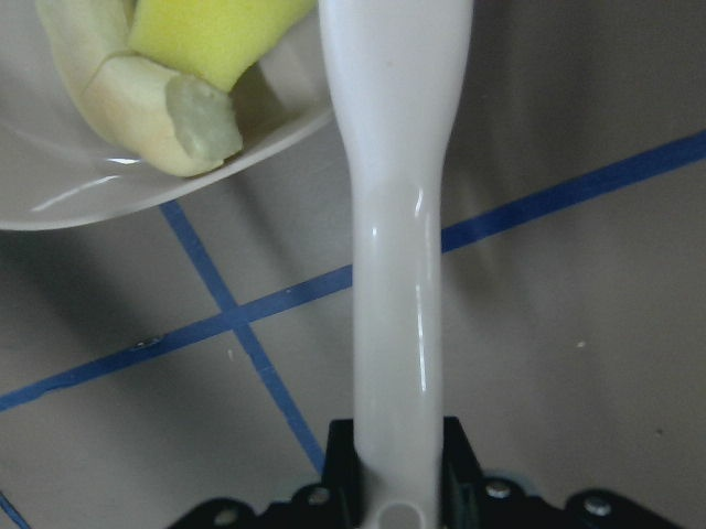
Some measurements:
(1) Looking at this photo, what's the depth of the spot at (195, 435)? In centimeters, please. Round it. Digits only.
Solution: 29
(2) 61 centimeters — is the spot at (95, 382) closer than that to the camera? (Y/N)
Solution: Y
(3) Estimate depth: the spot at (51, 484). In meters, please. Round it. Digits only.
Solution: 0.34
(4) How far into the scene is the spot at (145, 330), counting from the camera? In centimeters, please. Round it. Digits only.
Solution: 27
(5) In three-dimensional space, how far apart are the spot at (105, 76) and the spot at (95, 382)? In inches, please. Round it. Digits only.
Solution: 7
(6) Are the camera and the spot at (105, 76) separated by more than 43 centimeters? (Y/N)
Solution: N
